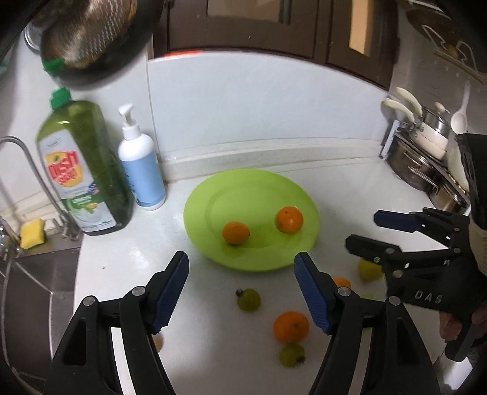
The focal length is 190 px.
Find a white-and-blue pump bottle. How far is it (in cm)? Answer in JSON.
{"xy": [141, 170], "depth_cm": 25.0}
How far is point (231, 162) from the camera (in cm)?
39.4
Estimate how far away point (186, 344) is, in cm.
16.8
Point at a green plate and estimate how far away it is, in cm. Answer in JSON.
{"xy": [231, 194], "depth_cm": 34.3}
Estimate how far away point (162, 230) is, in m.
0.29
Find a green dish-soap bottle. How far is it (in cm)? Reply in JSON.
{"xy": [85, 170], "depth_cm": 18.1}
